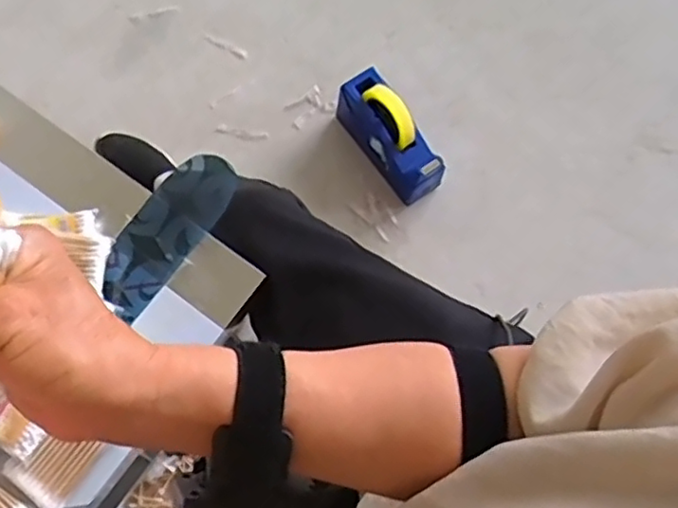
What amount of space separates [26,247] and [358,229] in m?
0.79

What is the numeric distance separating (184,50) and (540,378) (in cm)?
98.8

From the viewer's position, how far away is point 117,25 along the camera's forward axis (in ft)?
3.64

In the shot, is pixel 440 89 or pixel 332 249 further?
pixel 440 89

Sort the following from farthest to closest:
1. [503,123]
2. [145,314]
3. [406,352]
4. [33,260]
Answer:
[503,123]
[145,314]
[406,352]
[33,260]

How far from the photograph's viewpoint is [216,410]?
0.27 m

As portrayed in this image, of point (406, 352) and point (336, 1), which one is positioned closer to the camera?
point (406, 352)

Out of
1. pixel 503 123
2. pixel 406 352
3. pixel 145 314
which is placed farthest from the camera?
pixel 503 123

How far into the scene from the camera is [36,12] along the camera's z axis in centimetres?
110.0

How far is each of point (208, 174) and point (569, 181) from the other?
0.69 meters

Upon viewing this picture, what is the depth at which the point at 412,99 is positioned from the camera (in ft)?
3.77

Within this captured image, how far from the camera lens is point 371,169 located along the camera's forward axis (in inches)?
41.70

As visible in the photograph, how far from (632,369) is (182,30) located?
104.3 centimetres

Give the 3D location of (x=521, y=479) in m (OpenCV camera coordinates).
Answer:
(0.072, 0.091, 0.262)

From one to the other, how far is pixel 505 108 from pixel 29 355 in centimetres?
95.9

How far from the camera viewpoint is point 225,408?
0.893 feet

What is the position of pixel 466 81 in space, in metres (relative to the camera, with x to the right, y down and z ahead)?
(0.207, -0.284, 1.088)

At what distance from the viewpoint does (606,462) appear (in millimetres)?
239

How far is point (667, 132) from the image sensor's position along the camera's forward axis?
1072 millimetres

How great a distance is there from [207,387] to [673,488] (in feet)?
0.57

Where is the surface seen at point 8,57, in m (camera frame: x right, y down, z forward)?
(-0.572, -0.340, 1.076)

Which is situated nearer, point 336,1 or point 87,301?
point 87,301

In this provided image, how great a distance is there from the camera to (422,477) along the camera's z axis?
0.30 m
